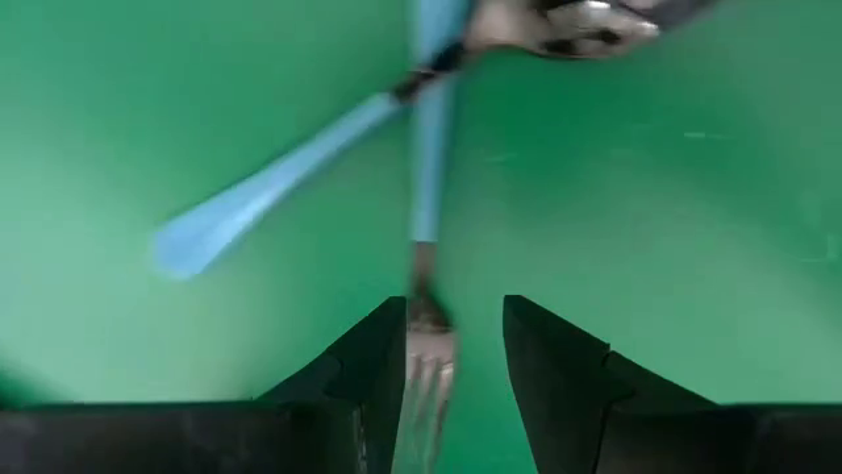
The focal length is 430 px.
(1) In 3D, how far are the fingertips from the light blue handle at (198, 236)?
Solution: 96 millimetres.
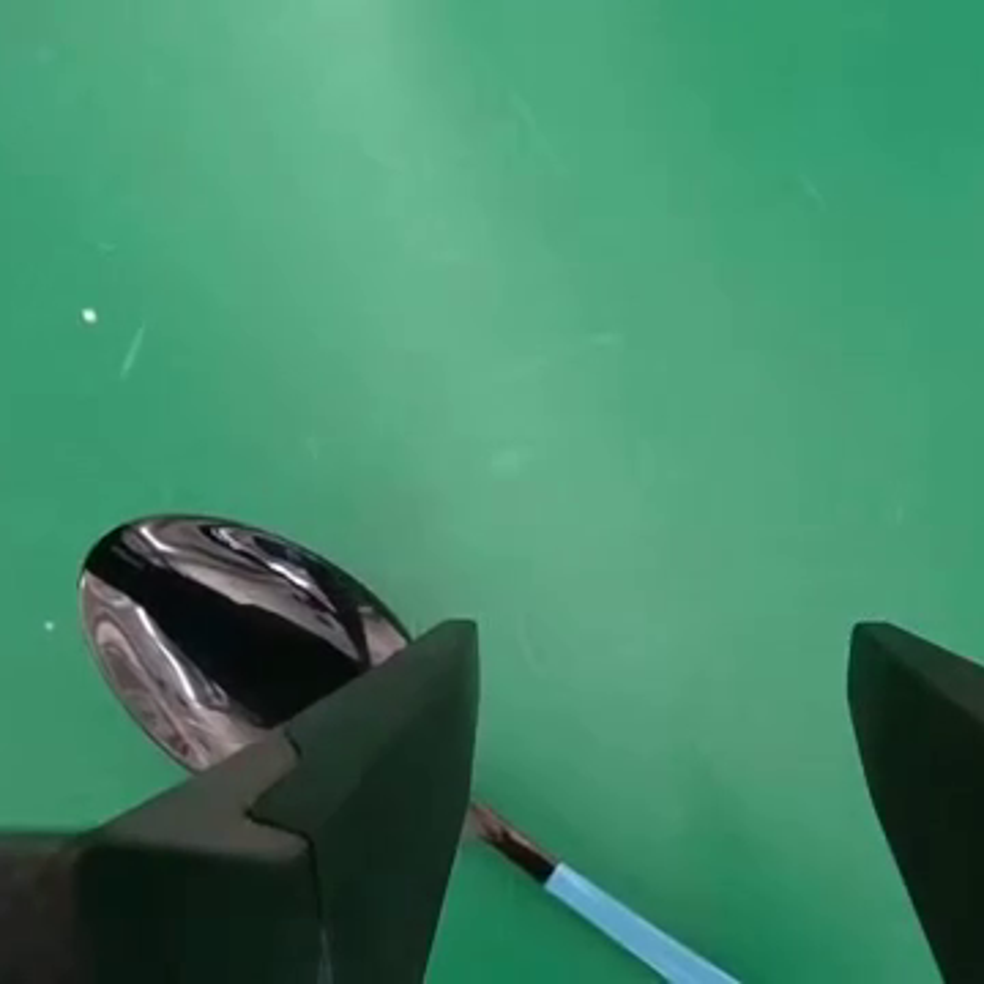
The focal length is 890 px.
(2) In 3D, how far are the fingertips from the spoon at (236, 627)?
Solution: 75 millimetres.
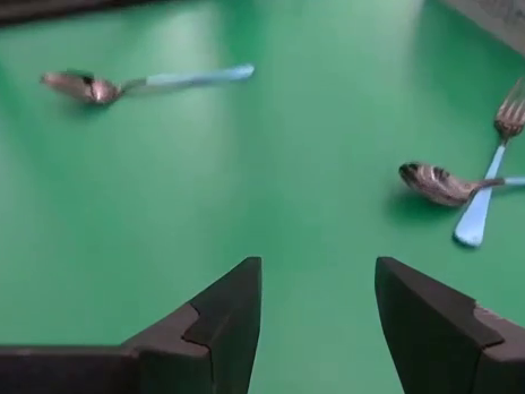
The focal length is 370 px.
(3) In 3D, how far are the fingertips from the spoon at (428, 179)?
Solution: 186 millimetres.
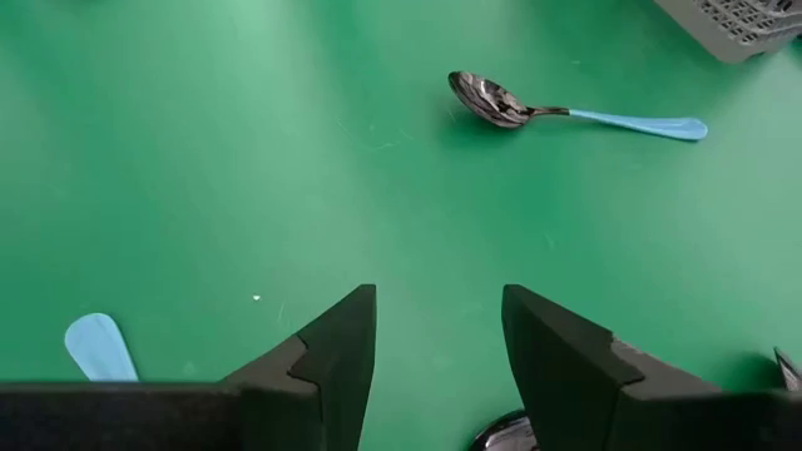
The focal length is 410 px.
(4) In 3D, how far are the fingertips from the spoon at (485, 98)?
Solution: 181 millimetres.
